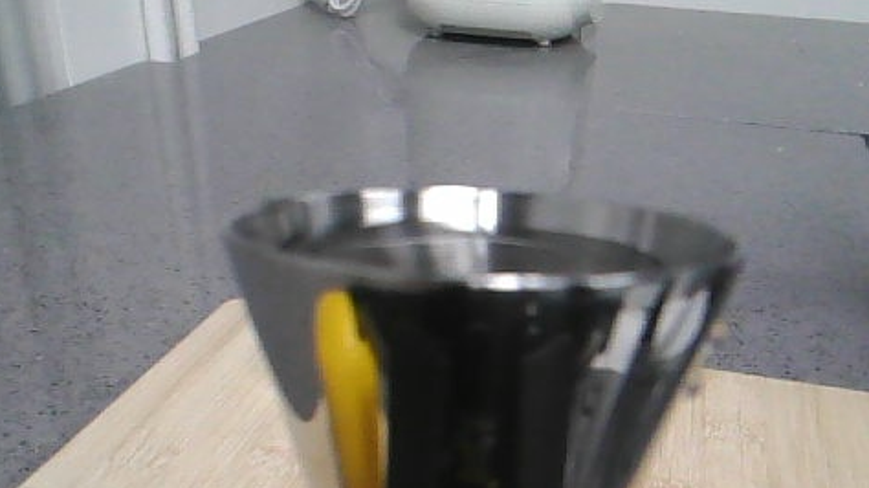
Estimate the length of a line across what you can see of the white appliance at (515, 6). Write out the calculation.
True span ≈ 19.8 cm
Edge pixels: (409, 6), (596, 6)
Span in the image = 596 - 409 = 187 px
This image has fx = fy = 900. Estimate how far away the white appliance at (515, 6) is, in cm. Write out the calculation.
Distance = focal length * true span / span in the image = 900 * 19.8 / 187 = 95.3 cm
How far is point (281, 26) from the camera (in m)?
1.004
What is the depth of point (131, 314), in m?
0.408
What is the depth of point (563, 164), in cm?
63.0
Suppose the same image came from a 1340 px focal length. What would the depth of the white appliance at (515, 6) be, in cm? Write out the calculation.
Distance = focal length * true span / span in the image = 1340 * 19.8 / 187 = 141.9 cm
